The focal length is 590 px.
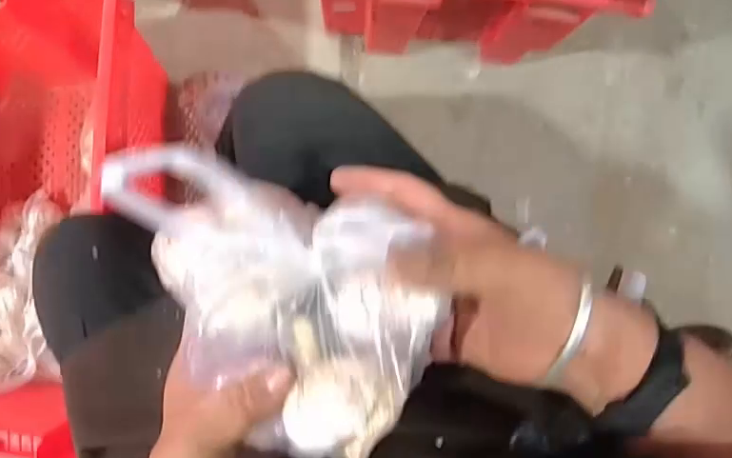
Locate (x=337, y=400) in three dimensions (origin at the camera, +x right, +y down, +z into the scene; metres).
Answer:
(-0.011, 0.074, 0.246)

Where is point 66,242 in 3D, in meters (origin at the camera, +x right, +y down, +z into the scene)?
(-0.229, 0.008, 0.406)

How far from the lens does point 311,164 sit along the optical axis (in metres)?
0.39

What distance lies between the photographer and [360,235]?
285 mm

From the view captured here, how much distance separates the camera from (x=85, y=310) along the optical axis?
1.279 feet

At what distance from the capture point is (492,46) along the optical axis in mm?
896

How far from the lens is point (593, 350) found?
267 millimetres

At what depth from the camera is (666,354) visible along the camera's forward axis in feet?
0.90

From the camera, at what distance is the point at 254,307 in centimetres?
26.1

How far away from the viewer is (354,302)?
25.6 centimetres

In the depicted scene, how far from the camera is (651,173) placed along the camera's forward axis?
90.4 centimetres

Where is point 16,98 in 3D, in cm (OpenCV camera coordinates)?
(-58.5, -23.9, 85.6)
